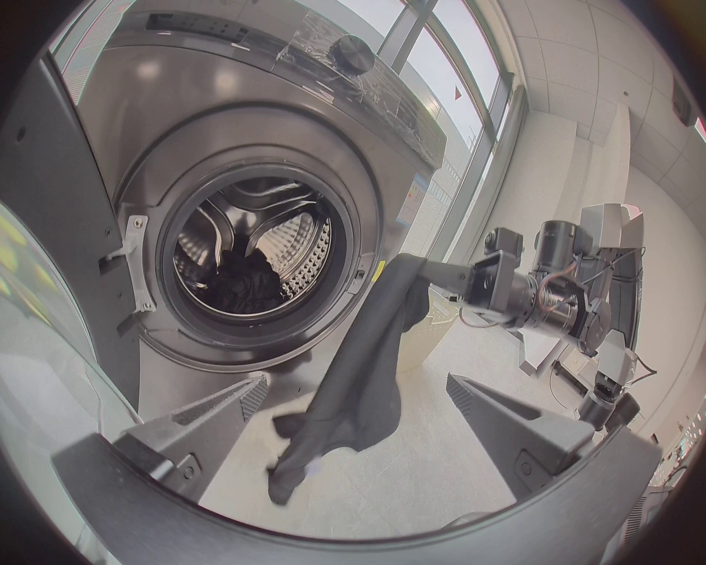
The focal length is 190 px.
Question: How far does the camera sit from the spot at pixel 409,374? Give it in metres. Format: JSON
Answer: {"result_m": 0.843}

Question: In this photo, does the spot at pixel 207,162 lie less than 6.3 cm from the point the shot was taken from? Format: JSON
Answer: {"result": false}

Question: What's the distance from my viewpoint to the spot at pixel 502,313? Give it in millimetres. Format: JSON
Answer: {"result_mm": 125}

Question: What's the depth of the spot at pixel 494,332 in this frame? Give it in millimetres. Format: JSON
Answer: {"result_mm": 1823}

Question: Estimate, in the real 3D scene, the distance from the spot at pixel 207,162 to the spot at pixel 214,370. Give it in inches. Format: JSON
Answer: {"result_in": 13.5}

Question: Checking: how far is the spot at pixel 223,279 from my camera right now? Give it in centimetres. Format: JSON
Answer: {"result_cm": 39.6}

